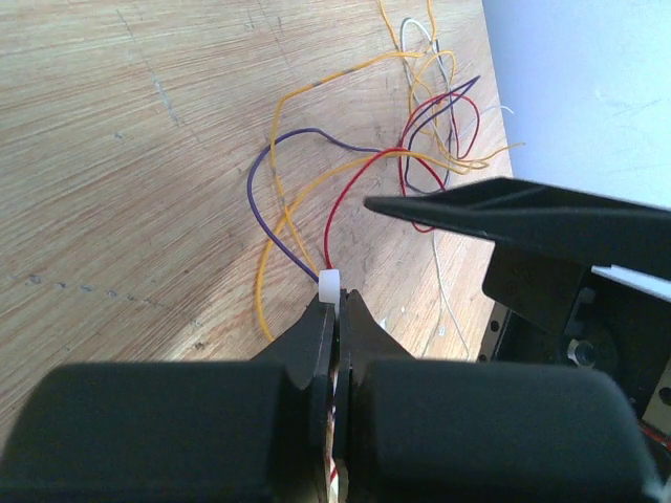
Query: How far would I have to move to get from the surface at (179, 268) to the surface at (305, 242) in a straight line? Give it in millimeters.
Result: 74 millimeters
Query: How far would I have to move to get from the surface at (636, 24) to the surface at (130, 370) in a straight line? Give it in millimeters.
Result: 780 millimeters
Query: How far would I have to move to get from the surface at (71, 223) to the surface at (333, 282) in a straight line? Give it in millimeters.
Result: 78 millimeters
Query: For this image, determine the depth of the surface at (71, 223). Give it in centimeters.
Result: 11.3 centimeters
